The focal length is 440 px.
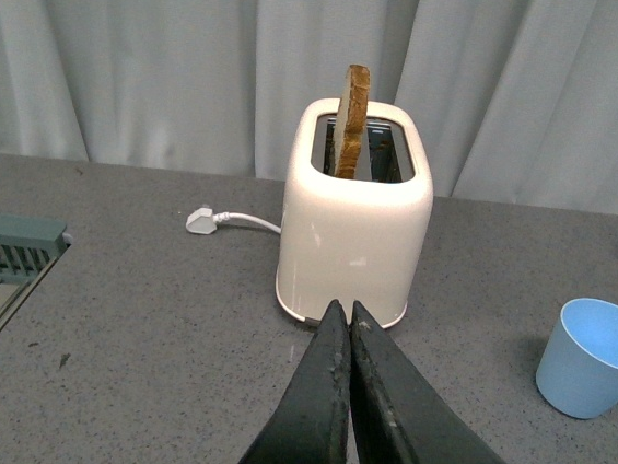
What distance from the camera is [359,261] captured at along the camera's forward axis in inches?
14.92

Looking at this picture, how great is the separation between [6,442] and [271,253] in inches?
12.31

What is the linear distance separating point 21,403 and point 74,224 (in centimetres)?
26.4

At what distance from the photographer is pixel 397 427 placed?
0.210 feet

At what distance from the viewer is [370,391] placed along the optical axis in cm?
7.4

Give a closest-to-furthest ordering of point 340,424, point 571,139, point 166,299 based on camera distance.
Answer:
point 340,424 → point 166,299 → point 571,139

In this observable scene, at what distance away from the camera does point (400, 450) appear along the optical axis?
0.062 metres

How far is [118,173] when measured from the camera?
0.669m

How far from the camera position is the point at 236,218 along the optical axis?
550mm

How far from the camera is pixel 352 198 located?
0.350 meters

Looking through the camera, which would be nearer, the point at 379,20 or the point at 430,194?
the point at 430,194

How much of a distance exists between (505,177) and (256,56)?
0.398m

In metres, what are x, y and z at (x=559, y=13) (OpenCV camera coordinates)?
(0.290, -0.253, 0.510)

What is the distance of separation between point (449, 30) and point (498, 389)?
410 millimetres

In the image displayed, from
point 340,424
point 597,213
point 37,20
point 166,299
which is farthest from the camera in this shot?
point 597,213

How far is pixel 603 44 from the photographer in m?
0.539

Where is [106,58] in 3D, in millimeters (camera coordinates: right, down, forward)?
(-282, -242, 600)

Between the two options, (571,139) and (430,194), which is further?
(571,139)

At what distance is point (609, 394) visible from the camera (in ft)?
1.142

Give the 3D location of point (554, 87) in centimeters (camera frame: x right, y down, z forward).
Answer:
(31.2, -18.5, 56.1)

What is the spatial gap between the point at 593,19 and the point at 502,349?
40.6 cm

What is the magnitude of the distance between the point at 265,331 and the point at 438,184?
379mm

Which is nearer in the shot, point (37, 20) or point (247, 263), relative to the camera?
point (247, 263)
